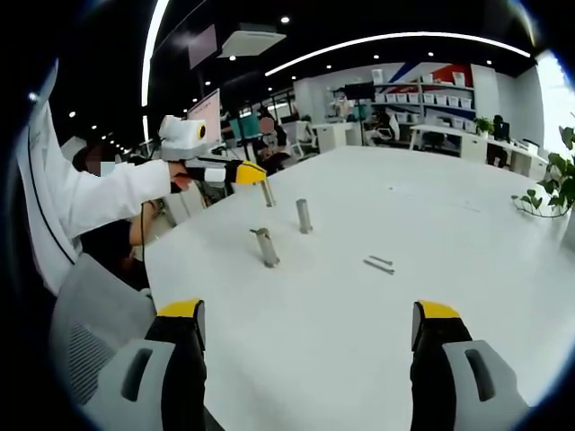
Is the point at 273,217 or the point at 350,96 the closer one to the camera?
the point at 273,217

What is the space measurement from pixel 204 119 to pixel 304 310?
0.854 metres

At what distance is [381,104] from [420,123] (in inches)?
47.07

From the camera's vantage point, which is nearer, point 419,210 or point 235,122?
point 419,210

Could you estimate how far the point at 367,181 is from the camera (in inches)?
21.57

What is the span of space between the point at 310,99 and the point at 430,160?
18.544 ft

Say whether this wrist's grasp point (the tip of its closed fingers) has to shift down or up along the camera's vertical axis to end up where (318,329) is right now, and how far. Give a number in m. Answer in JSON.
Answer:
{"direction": "down", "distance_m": 0.066}

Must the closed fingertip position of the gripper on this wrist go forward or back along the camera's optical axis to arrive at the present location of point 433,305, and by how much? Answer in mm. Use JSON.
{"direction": "back", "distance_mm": 48}

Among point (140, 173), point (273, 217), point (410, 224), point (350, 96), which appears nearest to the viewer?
point (140, 173)

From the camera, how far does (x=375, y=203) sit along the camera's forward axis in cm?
42.6

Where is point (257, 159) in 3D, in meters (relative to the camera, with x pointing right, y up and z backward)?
(-0.540, 0.770, -2.323)

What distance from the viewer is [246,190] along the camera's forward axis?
668 millimetres

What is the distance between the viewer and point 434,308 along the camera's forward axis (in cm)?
7.5

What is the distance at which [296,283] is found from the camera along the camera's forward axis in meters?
0.265

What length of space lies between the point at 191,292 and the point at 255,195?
1.303ft

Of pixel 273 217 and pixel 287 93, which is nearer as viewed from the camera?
pixel 273 217

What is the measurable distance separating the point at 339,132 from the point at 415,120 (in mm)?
2463

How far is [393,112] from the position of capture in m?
4.026

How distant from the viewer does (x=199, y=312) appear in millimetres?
82

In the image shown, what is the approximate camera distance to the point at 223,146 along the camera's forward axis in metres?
0.663

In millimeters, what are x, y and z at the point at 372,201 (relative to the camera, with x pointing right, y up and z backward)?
(178, 43, -439)

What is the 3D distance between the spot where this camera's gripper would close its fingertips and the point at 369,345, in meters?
0.110

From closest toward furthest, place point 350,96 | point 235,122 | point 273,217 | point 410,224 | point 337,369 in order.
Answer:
point 337,369 < point 410,224 < point 273,217 < point 235,122 < point 350,96

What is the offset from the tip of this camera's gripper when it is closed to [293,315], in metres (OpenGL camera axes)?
(-0.012, -0.059, -0.092)

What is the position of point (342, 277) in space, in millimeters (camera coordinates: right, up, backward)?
(62, -83, -260)

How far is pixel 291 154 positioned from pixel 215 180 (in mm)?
2455

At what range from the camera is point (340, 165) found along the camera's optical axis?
747 millimetres
